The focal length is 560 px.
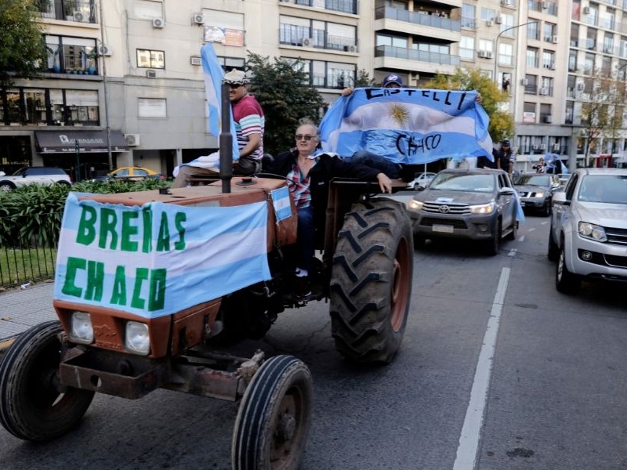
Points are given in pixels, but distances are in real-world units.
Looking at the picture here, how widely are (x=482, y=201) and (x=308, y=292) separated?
7252 millimetres

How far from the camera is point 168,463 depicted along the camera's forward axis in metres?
3.58

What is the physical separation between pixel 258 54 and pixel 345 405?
34.3 meters

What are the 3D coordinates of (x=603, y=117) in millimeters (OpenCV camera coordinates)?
(28795, -11696, 54136)

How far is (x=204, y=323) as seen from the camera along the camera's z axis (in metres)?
3.36

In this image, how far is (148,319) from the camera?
291 centimetres

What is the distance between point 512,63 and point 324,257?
180ft

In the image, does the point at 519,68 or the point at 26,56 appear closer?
the point at 26,56

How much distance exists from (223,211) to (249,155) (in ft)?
4.95

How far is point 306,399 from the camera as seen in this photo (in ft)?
11.2

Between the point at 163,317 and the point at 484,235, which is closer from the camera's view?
the point at 163,317

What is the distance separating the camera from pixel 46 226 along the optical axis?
9.75 m

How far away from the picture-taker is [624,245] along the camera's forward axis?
7.11m

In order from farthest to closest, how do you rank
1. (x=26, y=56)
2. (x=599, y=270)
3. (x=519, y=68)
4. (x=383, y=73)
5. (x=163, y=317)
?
(x=519, y=68) → (x=383, y=73) → (x=26, y=56) → (x=599, y=270) → (x=163, y=317)

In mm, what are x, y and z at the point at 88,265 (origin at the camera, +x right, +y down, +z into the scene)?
(-1233, 170, 3102)

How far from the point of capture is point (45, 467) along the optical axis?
3.54m

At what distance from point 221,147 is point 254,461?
1844 millimetres

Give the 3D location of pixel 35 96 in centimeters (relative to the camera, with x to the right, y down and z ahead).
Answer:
(-1553, -774, 3168)

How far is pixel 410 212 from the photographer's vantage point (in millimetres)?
11506

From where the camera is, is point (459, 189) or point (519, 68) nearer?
point (459, 189)

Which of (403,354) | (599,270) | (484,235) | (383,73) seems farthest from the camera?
(383,73)

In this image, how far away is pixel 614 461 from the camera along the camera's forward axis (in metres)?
3.59

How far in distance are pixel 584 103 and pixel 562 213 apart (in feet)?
182
